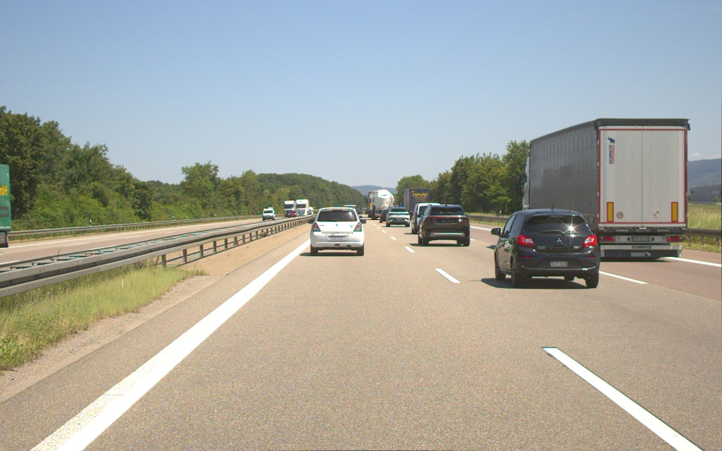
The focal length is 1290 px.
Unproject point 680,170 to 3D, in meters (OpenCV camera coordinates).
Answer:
(8.78, -1.38, 35.15)

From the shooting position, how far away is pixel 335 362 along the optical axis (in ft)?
41.6

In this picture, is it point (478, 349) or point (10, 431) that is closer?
point (10, 431)

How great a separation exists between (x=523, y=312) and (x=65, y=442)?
11366mm

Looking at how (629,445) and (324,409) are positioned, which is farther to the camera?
(324,409)

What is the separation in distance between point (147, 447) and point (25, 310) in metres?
9.04

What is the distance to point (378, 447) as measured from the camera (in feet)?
26.8

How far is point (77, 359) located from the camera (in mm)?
13019

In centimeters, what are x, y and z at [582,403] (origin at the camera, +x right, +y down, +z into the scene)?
(174, 141, 1000)

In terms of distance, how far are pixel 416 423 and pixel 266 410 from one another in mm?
1227

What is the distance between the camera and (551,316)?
1801 centimetres

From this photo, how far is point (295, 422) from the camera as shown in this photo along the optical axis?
30.3 feet

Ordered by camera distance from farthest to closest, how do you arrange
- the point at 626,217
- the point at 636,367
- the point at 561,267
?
the point at 626,217 > the point at 561,267 > the point at 636,367

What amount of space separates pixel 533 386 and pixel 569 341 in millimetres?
3913

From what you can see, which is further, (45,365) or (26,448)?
(45,365)

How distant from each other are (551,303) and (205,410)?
1193 cm

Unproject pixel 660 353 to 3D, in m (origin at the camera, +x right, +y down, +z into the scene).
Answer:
(3.20, 1.40, 13.65)

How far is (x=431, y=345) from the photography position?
46.6 feet

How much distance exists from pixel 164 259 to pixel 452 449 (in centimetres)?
2139

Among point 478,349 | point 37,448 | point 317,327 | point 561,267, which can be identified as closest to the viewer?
point 37,448

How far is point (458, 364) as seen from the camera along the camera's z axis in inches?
491

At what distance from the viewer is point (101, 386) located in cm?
1086

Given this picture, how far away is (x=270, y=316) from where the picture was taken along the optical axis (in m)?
17.8
